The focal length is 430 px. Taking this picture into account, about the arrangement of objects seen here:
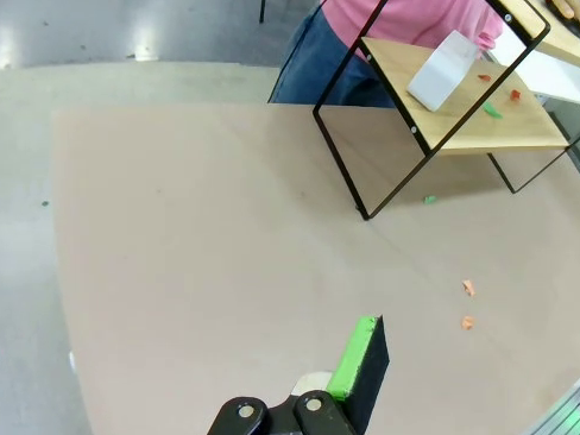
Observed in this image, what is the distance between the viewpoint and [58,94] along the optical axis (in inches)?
59.19

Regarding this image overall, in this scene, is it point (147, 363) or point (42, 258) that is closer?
point (147, 363)

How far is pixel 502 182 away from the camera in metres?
0.905

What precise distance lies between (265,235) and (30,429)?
93.1 cm

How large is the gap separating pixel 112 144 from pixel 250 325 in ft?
0.981

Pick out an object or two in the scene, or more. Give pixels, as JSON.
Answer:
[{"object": "shelf", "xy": [531, 126]}]

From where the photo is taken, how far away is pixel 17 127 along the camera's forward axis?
4.409 ft

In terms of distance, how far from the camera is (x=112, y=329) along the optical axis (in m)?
0.409

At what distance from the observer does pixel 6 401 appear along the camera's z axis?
3.036ft

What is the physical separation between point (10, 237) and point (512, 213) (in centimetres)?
141.2

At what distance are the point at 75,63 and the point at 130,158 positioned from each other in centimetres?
141.6

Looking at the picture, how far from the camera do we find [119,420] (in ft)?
1.169

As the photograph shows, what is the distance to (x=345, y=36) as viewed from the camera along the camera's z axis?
0.790 m

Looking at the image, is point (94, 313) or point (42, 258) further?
point (42, 258)

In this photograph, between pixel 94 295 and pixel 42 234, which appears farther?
pixel 42 234

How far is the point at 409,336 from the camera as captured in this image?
58.9 cm

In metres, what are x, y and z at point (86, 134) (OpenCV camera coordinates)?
(-0.273, -0.109, 0.524)

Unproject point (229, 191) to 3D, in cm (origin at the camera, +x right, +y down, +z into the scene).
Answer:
(-8.6, -3.6, 60.8)
